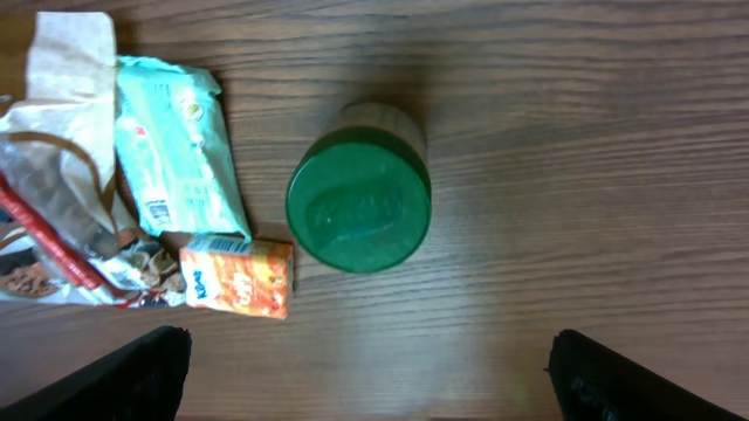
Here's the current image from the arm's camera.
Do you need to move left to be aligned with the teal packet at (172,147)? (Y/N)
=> Y
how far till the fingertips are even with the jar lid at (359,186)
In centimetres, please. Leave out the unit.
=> 8.2
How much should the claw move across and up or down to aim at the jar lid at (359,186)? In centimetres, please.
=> 0.5 left; 1.2 up
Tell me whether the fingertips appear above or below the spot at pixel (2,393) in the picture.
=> above
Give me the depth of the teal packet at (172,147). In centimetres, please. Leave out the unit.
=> 22.8
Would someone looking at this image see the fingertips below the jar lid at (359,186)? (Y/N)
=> Y
